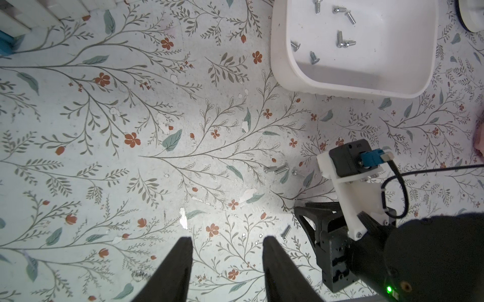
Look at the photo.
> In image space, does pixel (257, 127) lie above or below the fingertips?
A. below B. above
B. above
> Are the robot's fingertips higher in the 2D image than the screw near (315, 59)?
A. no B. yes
A. no
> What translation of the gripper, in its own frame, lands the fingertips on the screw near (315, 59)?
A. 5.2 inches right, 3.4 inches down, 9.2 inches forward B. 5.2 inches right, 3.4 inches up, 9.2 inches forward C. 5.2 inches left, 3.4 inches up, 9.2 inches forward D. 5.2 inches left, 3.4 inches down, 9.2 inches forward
B. 5.2 inches right, 3.4 inches up, 9.2 inches forward
